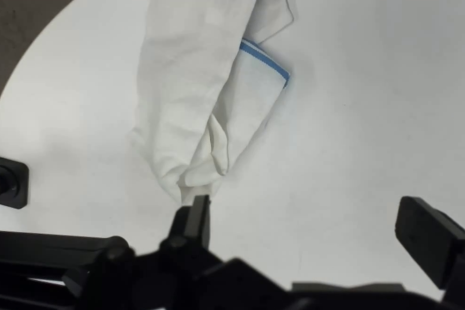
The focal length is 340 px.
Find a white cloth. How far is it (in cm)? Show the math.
Pixel: (210, 81)
Opposite edges: (138, 95), (273, 104)
Span in the image = sqrt((273 - 138)^2 + (104 - 95)^2) = 135 px
Real span ≈ 18.4 cm
Depth = focal length * real span / span in the image = 340 * 18.4 / 135 = 46.3 cm
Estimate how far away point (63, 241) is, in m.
0.326
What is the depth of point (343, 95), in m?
0.431
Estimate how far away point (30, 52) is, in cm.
47.9
